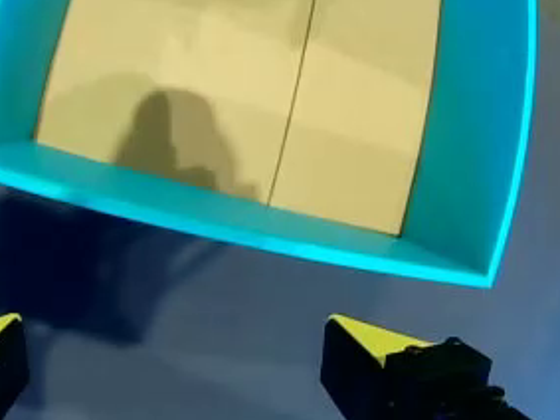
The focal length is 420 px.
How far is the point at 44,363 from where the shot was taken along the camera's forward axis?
34.1 cm

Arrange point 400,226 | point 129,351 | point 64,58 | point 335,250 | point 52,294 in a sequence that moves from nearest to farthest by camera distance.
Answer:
point 335,250
point 64,58
point 52,294
point 129,351
point 400,226

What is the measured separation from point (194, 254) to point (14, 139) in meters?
0.182

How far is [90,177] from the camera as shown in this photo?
0.239 meters

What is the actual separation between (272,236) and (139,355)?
0.220 metres

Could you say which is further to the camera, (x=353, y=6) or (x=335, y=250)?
(x=353, y=6)

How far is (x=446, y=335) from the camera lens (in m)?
0.477

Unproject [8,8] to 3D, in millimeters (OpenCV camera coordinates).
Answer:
(-148, -113, 179)

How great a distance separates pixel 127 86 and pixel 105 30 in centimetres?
5.2

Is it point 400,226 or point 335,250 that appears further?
point 400,226

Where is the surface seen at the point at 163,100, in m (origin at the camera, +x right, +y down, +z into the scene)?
(-0.096, -0.091, 0.330)

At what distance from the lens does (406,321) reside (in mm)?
450

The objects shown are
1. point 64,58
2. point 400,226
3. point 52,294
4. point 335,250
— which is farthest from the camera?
point 400,226

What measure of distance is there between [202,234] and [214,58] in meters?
0.184

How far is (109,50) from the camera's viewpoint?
308 millimetres

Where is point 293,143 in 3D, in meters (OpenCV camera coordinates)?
(0.013, -0.058, 0.370)

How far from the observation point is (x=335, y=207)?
0.393 metres

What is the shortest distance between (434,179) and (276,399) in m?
0.272

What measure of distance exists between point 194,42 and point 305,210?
0.179 m

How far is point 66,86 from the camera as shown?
0.302m

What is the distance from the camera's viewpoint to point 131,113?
0.324 meters

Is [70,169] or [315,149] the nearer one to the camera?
[70,169]

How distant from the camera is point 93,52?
0.997 ft
